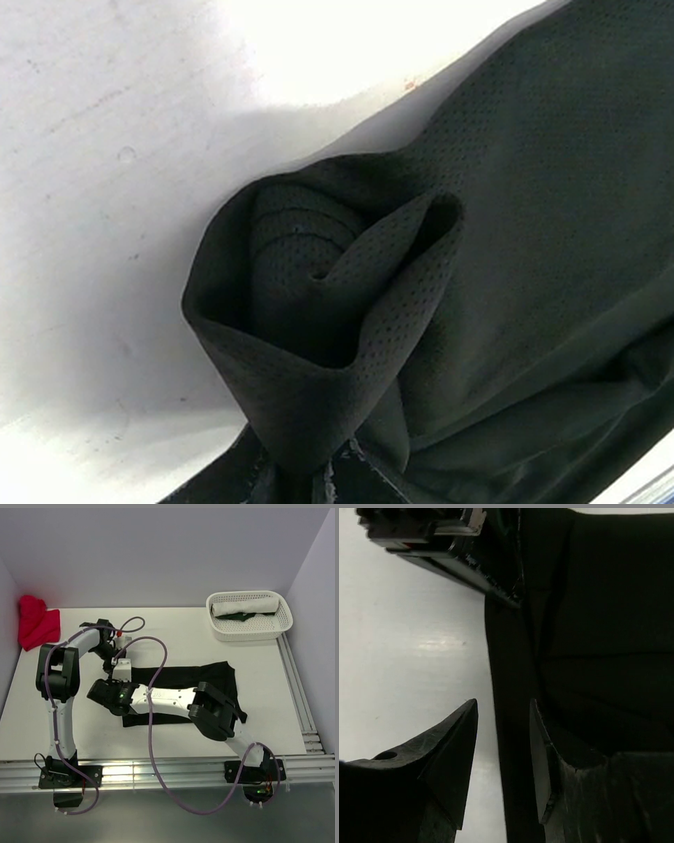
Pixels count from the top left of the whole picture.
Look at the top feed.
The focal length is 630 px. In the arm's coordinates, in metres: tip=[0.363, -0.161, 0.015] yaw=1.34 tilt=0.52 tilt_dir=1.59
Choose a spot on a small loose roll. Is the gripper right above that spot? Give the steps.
Small loose roll: at (318, 273)
Going straight down, the gripper lands at: (299, 403)
Error right in the picture ≈ -0.001 m
Error up in the picture ≈ 0.049 m
Picture right, in the arm's axes = (cos(yaw), sin(yaw)) = (cos(1.34), sin(1.34)) = (0.229, 0.973)
Picture up, in the arm's axes = (-sin(yaw), cos(yaw)) = (-0.973, 0.229)
Move = error right * picture right + error up * picture up = -0.001 * (0.229, 0.973) + 0.049 * (-0.973, 0.229) = (-0.048, 0.010) m
New position = tip + move = (0.363, -0.161) + (-0.048, 0.010) = (0.315, -0.151) m
Length of the move = sqrt((-0.048)^2 + 0.010^2) = 0.049 m
Lined up (within 0.02 m)? 0.049 >= 0.02, so no
